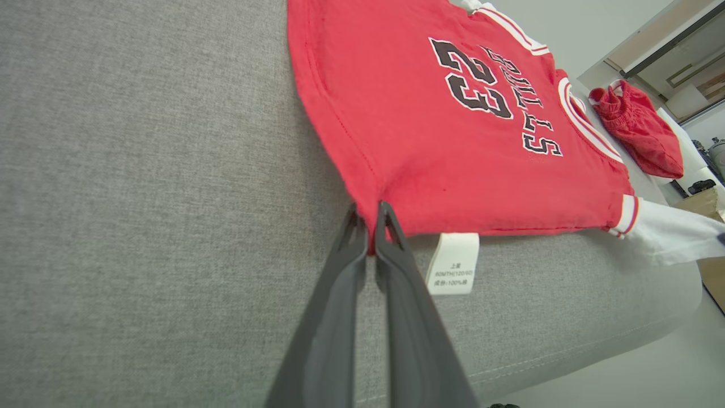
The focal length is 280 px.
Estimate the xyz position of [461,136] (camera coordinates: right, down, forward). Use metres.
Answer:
(0.082, -0.048, 0.228)

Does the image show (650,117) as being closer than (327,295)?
No

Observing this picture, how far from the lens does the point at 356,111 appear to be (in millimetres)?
184

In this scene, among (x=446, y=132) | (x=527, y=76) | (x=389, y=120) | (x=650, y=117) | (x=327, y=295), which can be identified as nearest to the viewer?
(x=327, y=295)

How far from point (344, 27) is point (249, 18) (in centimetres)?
7.9

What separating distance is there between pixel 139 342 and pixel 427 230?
0.15 m

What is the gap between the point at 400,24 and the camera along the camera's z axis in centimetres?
27.2

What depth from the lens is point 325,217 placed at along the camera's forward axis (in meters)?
0.15

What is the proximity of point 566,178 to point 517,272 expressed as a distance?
0.15 meters

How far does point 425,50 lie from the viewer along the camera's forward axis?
0.27 metres

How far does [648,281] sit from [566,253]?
0.17m

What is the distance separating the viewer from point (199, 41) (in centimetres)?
15.6

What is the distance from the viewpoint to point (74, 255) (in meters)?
0.10

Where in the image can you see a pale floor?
(623,374)

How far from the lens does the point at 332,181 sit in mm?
158

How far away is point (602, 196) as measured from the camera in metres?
0.28

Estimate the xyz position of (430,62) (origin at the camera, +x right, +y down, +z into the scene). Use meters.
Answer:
(0.064, -0.127, 0.263)

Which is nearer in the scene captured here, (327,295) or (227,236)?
(327,295)
